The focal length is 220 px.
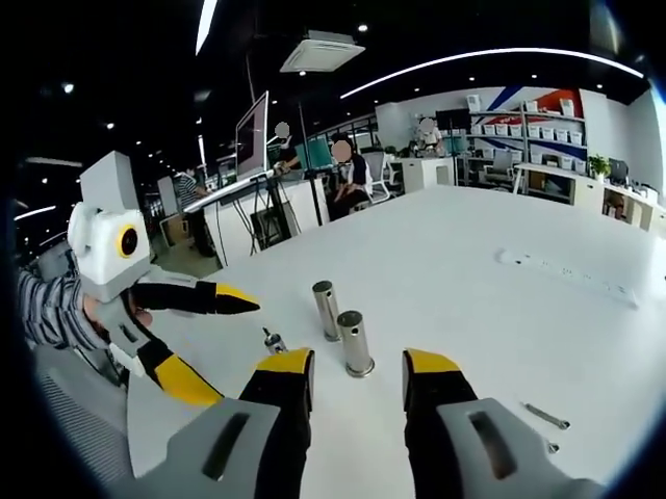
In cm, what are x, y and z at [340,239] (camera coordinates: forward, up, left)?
(48.7, 3.3, 1.2)

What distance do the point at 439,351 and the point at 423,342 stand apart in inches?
0.81

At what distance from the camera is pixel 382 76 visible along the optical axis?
3.299 m

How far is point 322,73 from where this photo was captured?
9.539 feet

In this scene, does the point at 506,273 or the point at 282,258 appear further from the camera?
the point at 282,258

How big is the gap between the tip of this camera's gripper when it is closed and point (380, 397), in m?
0.066

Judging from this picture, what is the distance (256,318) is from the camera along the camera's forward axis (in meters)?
0.274

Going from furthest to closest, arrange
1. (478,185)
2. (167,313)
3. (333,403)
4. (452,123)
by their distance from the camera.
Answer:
(478,185) > (452,123) > (167,313) > (333,403)

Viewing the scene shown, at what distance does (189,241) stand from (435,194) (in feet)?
14.533

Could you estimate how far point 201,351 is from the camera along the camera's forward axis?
0.217 meters

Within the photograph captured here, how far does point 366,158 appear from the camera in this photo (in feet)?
7.857

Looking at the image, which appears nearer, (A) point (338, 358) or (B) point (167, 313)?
(A) point (338, 358)

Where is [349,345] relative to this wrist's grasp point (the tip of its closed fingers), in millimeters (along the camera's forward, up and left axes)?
(35, -9, 2)

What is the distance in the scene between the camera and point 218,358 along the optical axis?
0.208 m

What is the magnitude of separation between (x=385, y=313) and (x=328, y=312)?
75mm

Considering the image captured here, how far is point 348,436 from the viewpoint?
0.123m

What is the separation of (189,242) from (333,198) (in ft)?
10.541

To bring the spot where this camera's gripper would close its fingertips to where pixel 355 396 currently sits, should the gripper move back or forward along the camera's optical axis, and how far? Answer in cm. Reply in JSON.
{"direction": "forward", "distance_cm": 3.1}

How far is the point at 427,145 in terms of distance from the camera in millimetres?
3661

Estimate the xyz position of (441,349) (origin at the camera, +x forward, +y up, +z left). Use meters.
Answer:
(0.183, -0.091, -0.091)

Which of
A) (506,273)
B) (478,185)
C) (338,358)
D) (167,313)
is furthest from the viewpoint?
(478,185)

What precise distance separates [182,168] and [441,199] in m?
4.860

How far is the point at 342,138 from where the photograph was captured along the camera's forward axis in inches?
81.51

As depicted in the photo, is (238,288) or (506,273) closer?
(506,273)

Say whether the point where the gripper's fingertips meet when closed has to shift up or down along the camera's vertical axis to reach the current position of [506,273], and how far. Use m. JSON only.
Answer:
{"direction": "up", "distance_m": 0.033}

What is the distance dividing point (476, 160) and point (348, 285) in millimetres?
5028

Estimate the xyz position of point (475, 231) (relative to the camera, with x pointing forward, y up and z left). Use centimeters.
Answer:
(41.2, 5.0, -27.4)
